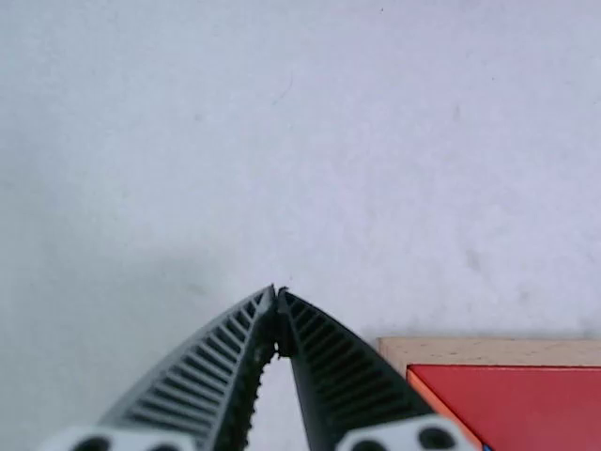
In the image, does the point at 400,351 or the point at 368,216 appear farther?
the point at 368,216

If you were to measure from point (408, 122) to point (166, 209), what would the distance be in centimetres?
11.5

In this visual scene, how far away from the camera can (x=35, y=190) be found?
18.0cm

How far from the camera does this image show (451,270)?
0.175 meters

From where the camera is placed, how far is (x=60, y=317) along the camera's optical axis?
16.4 cm

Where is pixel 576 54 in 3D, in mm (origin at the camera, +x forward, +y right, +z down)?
(211, 137, -87)

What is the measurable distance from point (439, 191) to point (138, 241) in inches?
5.10

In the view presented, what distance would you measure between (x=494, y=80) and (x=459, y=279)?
10.1cm

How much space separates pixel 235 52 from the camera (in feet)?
0.672

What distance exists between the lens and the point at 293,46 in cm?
20.7

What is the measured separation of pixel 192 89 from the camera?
0.648 ft

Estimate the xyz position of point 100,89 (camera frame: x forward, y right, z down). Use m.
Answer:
(0.196, -0.092, -0.064)

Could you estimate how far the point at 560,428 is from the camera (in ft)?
0.508

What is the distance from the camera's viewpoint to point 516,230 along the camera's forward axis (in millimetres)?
181

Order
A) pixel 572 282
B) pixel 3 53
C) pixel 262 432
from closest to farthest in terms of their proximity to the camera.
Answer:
pixel 262 432 → pixel 572 282 → pixel 3 53

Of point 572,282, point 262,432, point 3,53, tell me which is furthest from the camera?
point 3,53

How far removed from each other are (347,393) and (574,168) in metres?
0.165

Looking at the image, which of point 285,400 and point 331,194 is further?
point 331,194

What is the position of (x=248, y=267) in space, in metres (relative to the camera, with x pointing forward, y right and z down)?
(0.172, -0.021, 0.016)

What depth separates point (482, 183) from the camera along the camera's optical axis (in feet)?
0.614

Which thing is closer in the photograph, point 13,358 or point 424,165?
point 13,358

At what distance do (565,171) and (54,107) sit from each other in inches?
9.11

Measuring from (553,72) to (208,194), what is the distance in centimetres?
17.6
